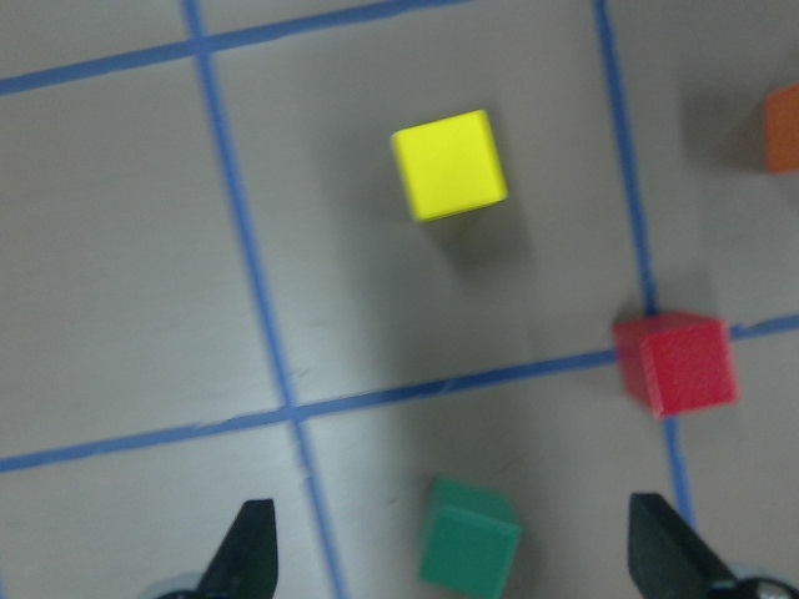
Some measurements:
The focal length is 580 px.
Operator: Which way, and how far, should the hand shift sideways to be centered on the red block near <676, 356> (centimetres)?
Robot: Should be 14.9 centimetres right.
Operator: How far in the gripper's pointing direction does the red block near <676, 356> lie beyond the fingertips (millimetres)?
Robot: Estimated 183 millimetres.
